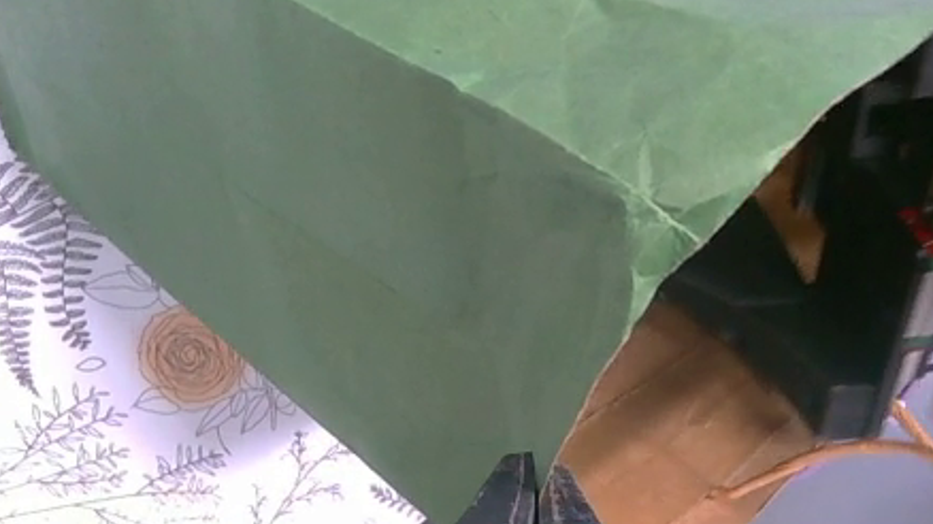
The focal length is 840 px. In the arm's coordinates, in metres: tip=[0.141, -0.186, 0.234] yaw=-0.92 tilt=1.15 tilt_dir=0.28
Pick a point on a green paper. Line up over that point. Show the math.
Green paper: pixel (412, 113)
Where the gripper would land: (415, 479)
Offset right in the image ~ -0.032 m
Offset up in the image ~ 0.056 m
Image right, in the arm's axes = (cos(yaw), sin(yaw)) = (cos(-0.92), sin(-0.92)) = (0.606, -0.796)
Image up, in the arm's axes = (-sin(yaw), cos(yaw)) = (0.796, 0.606)
Move = offset right * image right + offset up * image up = -0.032 * (0.606, -0.796) + 0.056 * (0.796, 0.606) = (0.025, 0.059) m
New position = tip + move = (0.141, -0.186) + (0.025, 0.059) = (0.166, -0.127) m
Distance to move = sqrt(0.025**2 + 0.059**2) = 0.064 m
Lined up already (within 0.02 m)? 0.064 >= 0.02, so no
